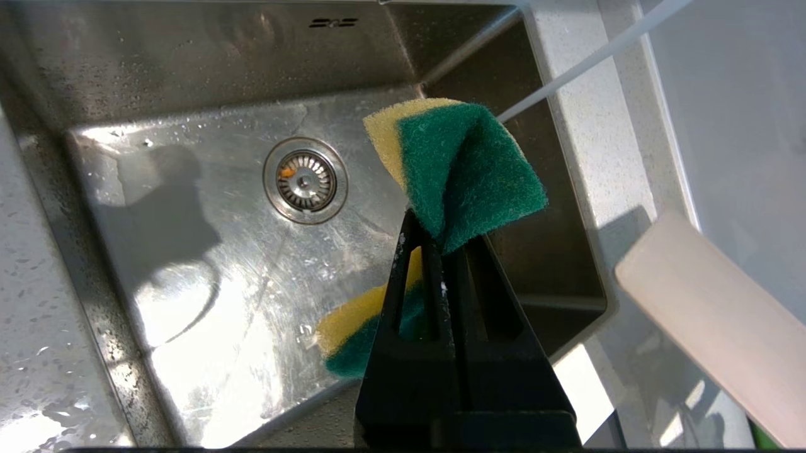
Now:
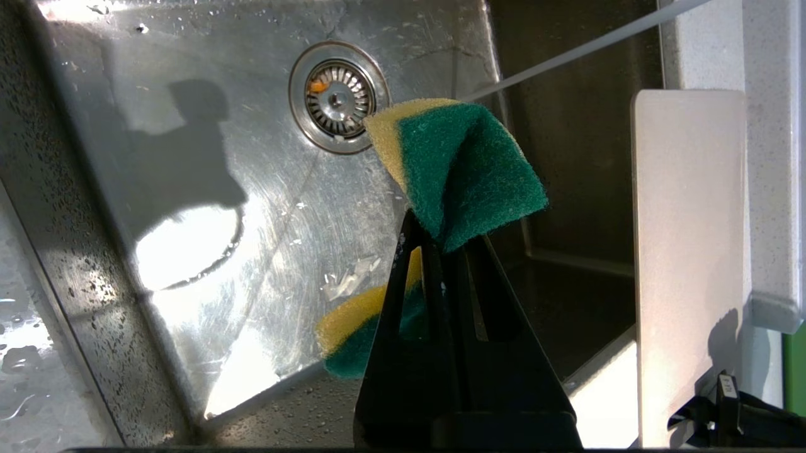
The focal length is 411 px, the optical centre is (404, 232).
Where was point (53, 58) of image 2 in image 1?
[82, 171]
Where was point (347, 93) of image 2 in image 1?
[312, 175]
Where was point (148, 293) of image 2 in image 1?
[151, 349]
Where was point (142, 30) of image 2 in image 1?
[148, 144]
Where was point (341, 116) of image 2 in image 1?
[308, 193]
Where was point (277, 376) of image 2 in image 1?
[262, 419]
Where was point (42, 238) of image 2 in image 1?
[83, 294]
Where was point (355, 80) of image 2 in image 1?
[318, 165]
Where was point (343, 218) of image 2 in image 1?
[314, 277]
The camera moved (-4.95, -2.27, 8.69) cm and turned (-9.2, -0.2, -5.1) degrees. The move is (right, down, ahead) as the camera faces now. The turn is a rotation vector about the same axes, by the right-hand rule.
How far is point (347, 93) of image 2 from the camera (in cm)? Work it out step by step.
Same point in image 1: (312, 175)
Lens distortion: small
Without the rotation = (312, 175) rotated by (9.2, 0.2, 5.1) degrees = (319, 97)
Disparity in x = 319 − 347 = -28 px
Pixels from centre = 319 − 404 = -85 px
Depth = (focal length × move right − pixels from centre × move ahead) ÷ disparity = (411 × (-4.95) − (-85) × 8.69) ÷ (-28) = (-2034.45 − (-738.65)) ÷ (-28) = -1295.8 ÷ (-28) = 46.3 cm
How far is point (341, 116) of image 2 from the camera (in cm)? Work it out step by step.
Same point in image 1: (308, 193)
Lens distortion: small
Without the rotation = (308, 193) rotated by (9.2, 0.2, 5.1) degrees = (314, 116)
Disparity in x = 314 − 341 = -27 px
Pixels from centre = 314 − 404 = -90 px
Depth = (focal length × move right − pixels from centre × move ahead) ÷ disparity = (411 × (-4.95) − (-90) × 8.69) ÷ (-27) = (-2034.45 − (-782.1)) ÷ (-27) = -1252.35 ÷ (-27) = 46.4 cm
